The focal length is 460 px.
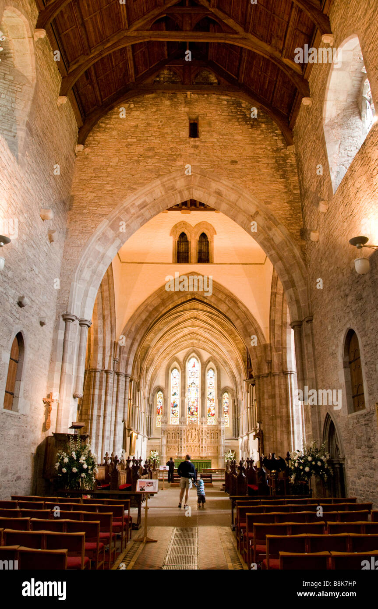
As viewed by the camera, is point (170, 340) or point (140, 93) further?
point (170, 340)

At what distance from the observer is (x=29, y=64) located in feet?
31.1

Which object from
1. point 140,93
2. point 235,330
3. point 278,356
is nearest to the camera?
point 140,93

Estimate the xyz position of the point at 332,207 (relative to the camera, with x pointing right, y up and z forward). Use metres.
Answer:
(2.97, 2.00, 9.50)

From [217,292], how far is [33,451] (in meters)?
12.2

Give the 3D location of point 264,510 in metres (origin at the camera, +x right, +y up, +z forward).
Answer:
(0.94, -2.56, 5.70)

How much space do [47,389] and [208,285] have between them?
11.0 m

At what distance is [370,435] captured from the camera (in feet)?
23.7

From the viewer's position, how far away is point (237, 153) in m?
13.1

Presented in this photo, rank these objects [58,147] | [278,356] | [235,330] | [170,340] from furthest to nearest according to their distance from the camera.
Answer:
1. [170,340]
2. [235,330]
3. [278,356]
4. [58,147]

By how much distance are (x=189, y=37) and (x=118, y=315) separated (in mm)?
11097

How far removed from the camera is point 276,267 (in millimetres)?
12320

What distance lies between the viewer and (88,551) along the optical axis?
504cm

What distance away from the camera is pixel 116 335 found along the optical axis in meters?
19.3

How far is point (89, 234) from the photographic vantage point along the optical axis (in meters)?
12.1

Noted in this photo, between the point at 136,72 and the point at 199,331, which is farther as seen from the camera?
the point at 199,331

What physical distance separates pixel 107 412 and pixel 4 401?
9.27m

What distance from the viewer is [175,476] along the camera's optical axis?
25.2 m

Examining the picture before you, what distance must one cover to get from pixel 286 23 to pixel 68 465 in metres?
11.1

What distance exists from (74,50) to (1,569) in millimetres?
11510

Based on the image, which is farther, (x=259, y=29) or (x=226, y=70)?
(x=226, y=70)

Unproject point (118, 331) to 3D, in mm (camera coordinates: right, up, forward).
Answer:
(-2994, -1162, 19438)

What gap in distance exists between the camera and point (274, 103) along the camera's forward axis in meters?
13.3
